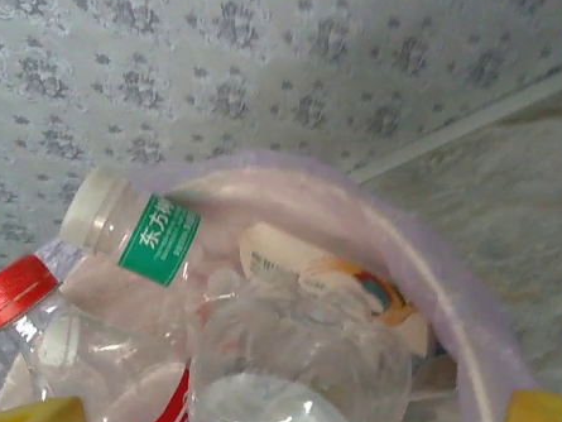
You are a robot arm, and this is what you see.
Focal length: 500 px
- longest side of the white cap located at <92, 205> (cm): 3.9
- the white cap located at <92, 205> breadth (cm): 1.9
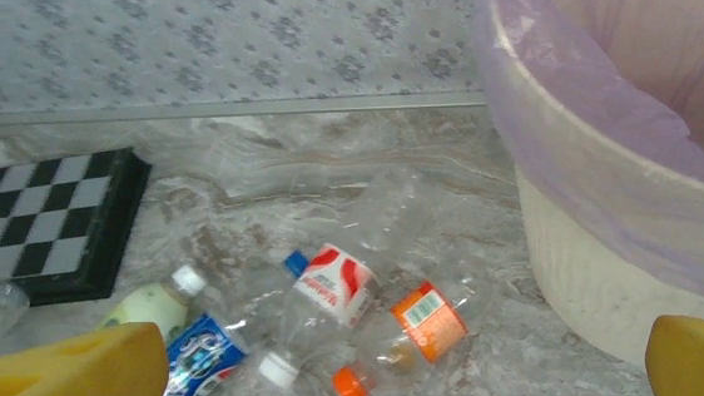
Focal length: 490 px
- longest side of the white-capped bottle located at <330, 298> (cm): 23.0
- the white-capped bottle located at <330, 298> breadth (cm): 6.5
